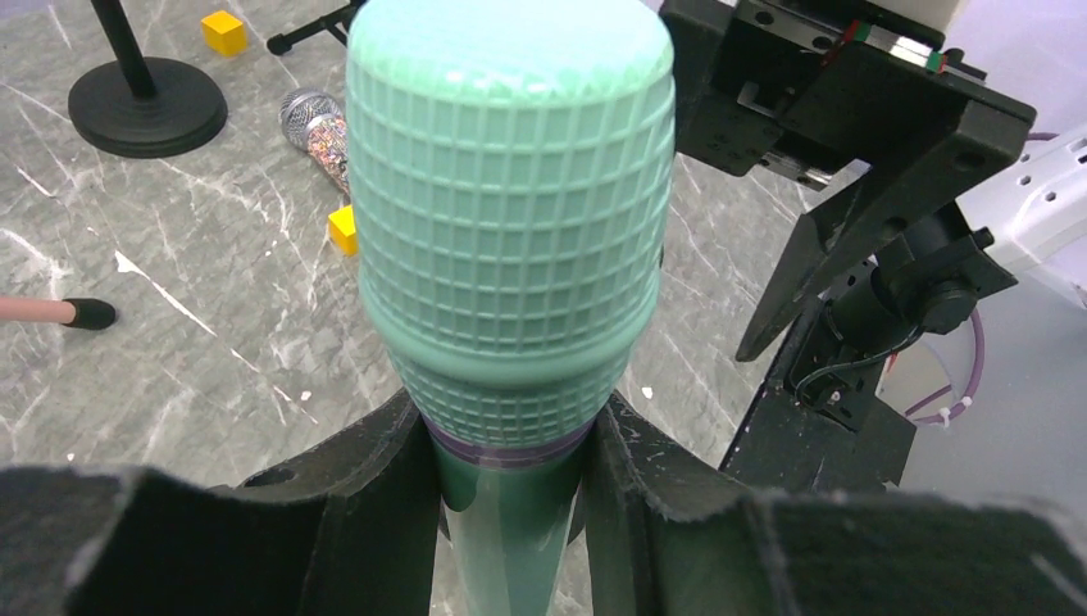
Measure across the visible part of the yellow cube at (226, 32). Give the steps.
Actual size ≈ 3.8 cm
Edge pixels: (205, 40), (244, 27)
Size in pixels = √((244 − 205)² + (40 − 27)²) = 41 px
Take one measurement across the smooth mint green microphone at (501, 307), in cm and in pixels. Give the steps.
Actual size ≈ 4.1 cm
Edge pixels: (365, 307), (654, 307)
Size in pixels = 654 − 365 = 289 px
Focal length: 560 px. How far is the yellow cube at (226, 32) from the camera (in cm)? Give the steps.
Depth = focal length × actual size ÷ size in pixels = 560 × 3.8 ÷ 41 = 51.9 cm
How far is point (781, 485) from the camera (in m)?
0.407
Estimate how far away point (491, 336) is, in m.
0.069
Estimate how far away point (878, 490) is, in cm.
42.1
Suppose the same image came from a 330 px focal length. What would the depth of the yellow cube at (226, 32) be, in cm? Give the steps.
Depth = focal length × actual size ÷ size in pixels = 330 × 3.8 ÷ 41 = 30.6 cm
